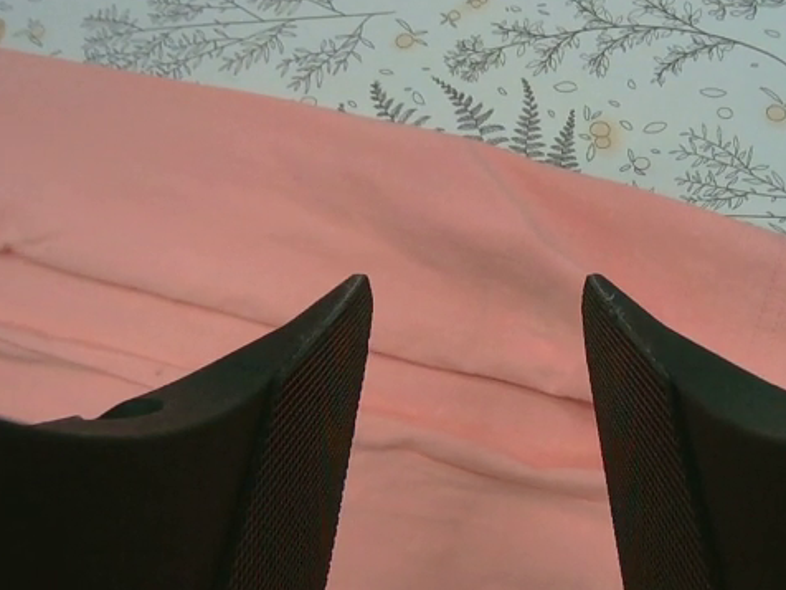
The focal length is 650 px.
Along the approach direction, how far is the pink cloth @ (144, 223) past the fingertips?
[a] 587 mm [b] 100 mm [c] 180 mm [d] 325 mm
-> b
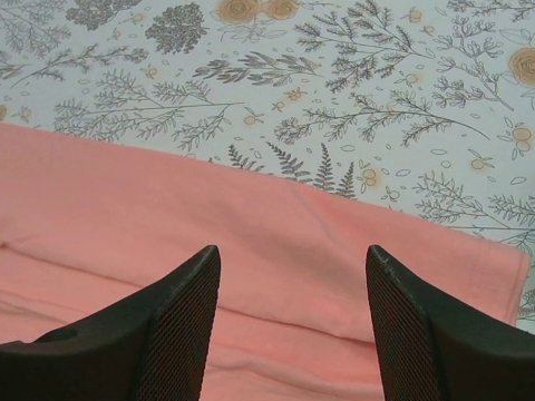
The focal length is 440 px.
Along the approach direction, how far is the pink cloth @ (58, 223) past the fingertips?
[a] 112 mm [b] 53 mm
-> a
